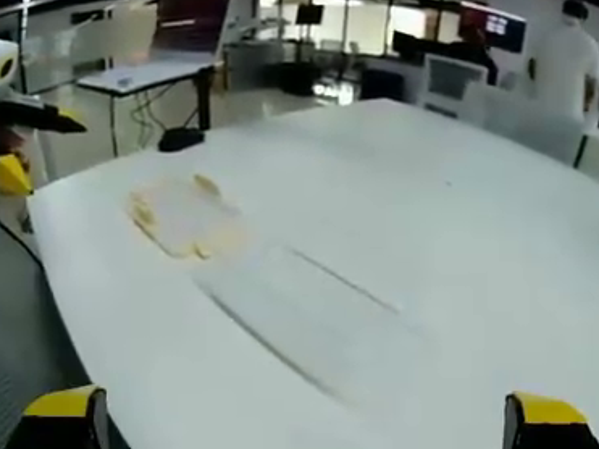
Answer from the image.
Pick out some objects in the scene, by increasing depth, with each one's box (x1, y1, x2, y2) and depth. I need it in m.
white chair: [476, 86, 584, 166]; 0.915 m
white chair: [418, 55, 488, 124]; 1.998 m
computer monitor: [460, 2, 526, 53]; 2.311 m
computer monitor: [391, 31, 421, 61]; 3.963 m
computer monitor: [295, 3, 325, 26]; 4.054 m

